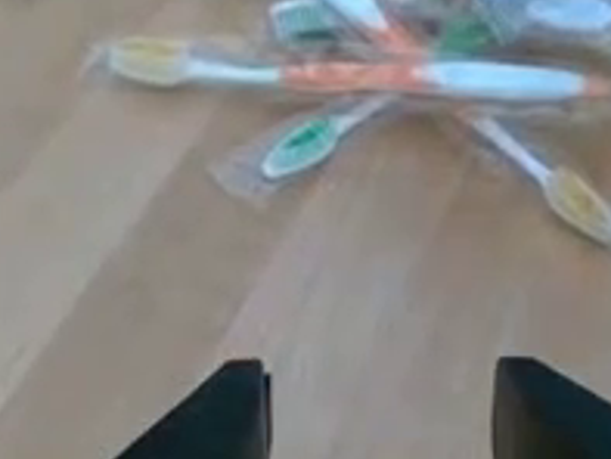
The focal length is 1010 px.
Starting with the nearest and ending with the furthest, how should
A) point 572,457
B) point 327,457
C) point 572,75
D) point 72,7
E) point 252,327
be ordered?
point 572,457 < point 327,457 < point 252,327 < point 572,75 < point 72,7

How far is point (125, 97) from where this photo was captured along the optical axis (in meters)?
0.376

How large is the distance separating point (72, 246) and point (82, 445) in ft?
0.236

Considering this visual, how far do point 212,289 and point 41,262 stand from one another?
0.057 m

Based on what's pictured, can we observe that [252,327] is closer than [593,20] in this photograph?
Yes

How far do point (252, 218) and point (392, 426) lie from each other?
0.088 metres

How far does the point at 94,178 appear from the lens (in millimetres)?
351

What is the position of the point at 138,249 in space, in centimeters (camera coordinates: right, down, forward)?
(-5.6, 0.7, 33.5)

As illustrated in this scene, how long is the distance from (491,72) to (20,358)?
0.188 m

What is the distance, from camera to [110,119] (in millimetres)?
369

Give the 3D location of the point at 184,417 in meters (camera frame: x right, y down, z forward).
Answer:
(-0.011, 0.017, 0.089)

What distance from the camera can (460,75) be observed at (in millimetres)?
359

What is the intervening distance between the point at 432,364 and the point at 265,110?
0.119 meters

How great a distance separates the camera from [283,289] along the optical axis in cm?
33.0

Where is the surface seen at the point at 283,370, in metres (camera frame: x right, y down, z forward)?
(-0.007, 0.044, 0.312)

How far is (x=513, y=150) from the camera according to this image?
36.9 centimetres

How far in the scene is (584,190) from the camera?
14.29 inches

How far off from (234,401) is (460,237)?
263 millimetres

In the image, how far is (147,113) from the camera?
371 millimetres

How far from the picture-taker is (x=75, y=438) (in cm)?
29.3

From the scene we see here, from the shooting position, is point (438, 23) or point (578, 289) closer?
point (578, 289)

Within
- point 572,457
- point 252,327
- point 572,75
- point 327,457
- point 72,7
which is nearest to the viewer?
point 572,457

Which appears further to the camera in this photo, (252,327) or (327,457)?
(252,327)
